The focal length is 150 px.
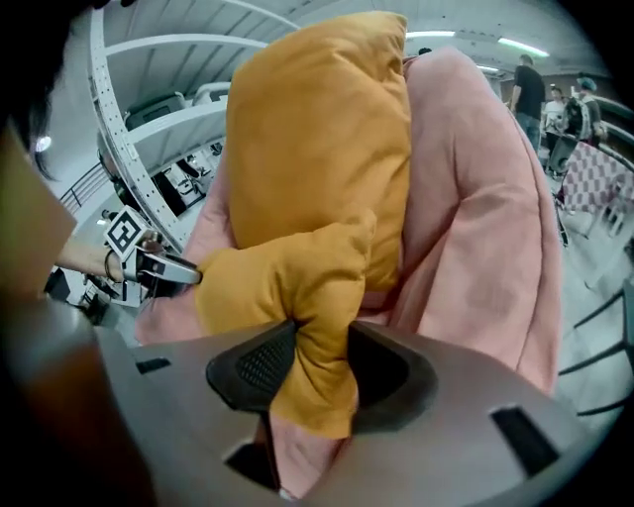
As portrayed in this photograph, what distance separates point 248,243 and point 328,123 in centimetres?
25.0

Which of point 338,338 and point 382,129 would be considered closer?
point 338,338

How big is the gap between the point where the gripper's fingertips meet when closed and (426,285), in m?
0.119

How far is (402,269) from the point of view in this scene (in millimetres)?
207

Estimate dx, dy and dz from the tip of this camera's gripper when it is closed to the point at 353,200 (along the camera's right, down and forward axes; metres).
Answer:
(0.041, -0.110, 0.052)

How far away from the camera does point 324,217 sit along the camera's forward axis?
0.177 metres

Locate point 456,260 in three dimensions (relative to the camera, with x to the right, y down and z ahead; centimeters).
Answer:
(12.0, 0.8, 10.8)

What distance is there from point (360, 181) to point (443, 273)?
124 mm

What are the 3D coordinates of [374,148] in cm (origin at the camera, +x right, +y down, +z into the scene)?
(5.5, -10.9, 13.3)

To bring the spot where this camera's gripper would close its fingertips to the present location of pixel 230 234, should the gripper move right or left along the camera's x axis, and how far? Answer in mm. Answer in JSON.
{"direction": "left", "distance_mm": 235}

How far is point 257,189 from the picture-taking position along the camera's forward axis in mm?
212

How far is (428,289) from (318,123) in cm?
20.7

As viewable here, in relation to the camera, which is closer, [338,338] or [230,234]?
[338,338]

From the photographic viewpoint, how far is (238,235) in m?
0.300

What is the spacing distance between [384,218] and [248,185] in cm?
21.5

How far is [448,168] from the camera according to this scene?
4.80 inches

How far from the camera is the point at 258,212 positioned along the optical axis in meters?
0.229

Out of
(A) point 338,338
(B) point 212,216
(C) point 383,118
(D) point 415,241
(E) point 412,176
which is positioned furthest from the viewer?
(B) point 212,216

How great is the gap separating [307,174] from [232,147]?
0.611ft

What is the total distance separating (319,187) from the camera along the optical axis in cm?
16.4

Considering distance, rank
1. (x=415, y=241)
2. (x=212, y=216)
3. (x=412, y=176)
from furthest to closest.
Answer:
(x=212, y=216) > (x=415, y=241) > (x=412, y=176)

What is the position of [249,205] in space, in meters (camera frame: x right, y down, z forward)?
(-0.126, -0.080, 0.236)

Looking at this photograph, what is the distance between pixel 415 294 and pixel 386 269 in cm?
5.7

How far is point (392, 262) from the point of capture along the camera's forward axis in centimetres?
19.4

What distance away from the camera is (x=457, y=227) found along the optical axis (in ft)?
0.378

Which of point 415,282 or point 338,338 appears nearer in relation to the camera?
point 338,338
